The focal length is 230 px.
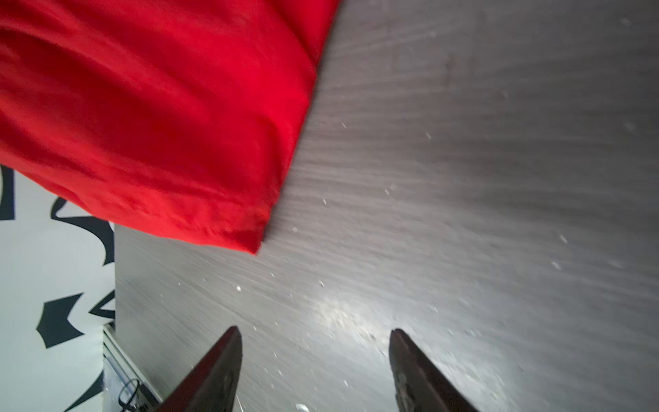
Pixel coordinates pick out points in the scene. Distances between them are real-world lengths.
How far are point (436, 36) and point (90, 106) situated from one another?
0.24 meters

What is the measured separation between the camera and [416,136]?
0.16 m

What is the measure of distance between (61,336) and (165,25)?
67.2 cm

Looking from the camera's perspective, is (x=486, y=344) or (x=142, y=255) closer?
(x=486, y=344)

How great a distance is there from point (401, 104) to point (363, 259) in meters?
0.11

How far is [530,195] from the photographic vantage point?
131 mm

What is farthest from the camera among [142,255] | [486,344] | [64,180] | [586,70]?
[142,255]

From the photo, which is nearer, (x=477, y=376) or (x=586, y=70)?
(x=586, y=70)

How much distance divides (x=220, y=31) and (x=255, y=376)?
0.32 m

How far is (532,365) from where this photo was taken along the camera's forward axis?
0.14 m

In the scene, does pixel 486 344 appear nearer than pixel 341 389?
Yes

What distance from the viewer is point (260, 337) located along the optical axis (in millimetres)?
259

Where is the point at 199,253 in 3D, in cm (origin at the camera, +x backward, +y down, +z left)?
(-31.8, 5.9, 16.0)

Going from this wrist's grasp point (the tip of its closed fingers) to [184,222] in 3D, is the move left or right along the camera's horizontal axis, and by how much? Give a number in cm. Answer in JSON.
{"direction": "left", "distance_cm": 11.5}

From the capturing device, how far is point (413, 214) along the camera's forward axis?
16.6 cm

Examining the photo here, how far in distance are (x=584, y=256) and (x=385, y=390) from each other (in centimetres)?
15.4

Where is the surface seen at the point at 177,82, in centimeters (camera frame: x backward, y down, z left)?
(-18.4, -9.3, 11.0)

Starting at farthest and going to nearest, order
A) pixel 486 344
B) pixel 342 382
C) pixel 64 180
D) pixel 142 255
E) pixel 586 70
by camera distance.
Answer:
pixel 142 255 → pixel 342 382 → pixel 64 180 → pixel 486 344 → pixel 586 70

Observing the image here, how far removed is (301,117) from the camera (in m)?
0.21

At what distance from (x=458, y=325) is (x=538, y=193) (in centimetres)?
9.0

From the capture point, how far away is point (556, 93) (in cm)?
12.4

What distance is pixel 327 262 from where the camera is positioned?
207mm

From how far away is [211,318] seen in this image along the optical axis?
31.0 centimetres

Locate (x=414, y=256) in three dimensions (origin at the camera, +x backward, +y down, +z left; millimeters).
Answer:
(-166, 33, -71)

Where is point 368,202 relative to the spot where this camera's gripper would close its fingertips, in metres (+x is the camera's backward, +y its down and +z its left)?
(-0.089, -0.054, -0.042)

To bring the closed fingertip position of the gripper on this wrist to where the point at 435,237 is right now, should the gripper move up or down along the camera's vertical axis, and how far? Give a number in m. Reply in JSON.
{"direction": "up", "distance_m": 0.031}

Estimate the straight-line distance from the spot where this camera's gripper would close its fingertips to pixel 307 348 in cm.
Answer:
15.2
